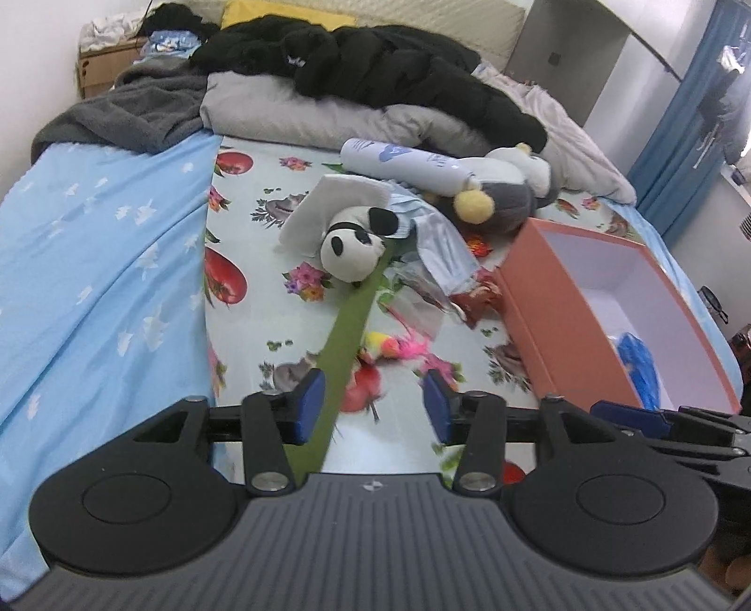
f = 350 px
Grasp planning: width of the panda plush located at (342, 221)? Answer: 0.107 m
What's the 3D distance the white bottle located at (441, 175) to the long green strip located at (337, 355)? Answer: Around 0.306 m, point to point.
